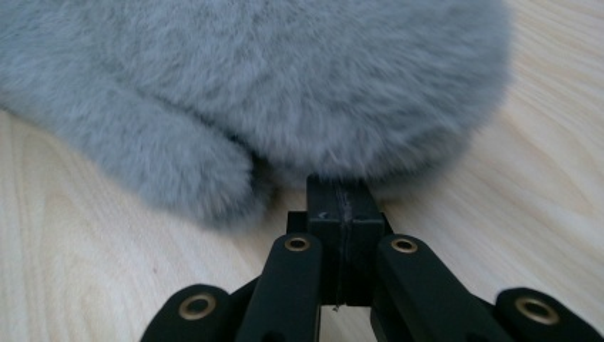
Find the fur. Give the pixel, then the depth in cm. <285, 91>, 8.1 centimetres
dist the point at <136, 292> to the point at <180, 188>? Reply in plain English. approx 6.1 centimetres
